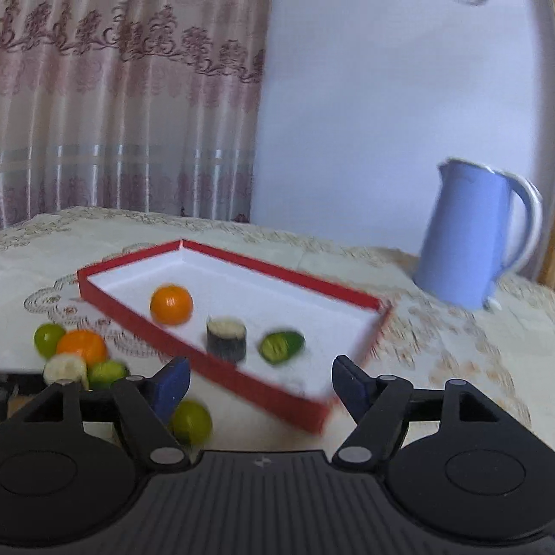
To pass between the smooth blue kettle and the dark cut cucumber stub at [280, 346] without going around either, which side of the smooth blue kettle should the fingers skim past, right or left? Left.
After rotating the image 360 degrees, does the dark cut cucumber stub appear to the left of the smooth blue kettle? Yes.
Suppose a leash fixed at the camera lets a toy go as far as the dark cut cucumber stub at most. Could the toy get to the smooth blue kettle? No.
If a robot cleared objects in order of distance from the camera, nearest first, would the dark cut cucumber stub be cleared before the smooth blue kettle? Yes.
